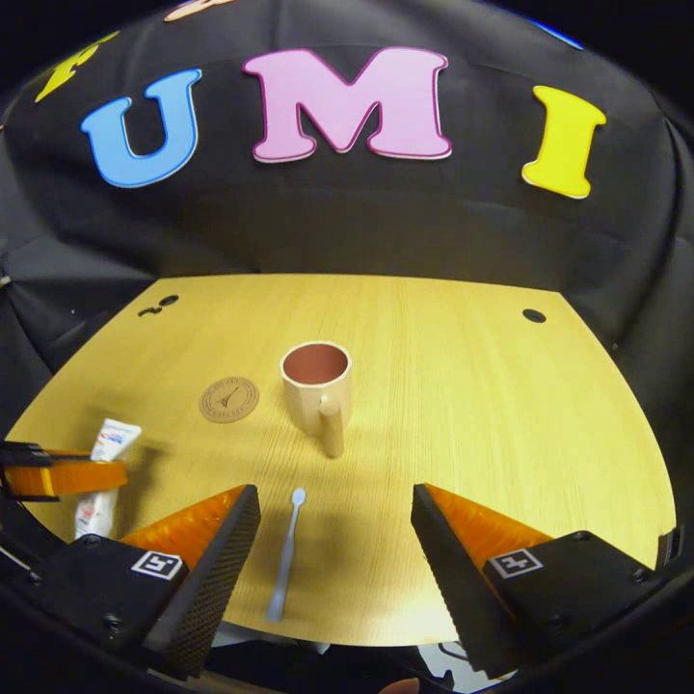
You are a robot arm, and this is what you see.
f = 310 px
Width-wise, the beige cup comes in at six centimetres.
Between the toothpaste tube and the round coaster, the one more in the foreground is the toothpaste tube.
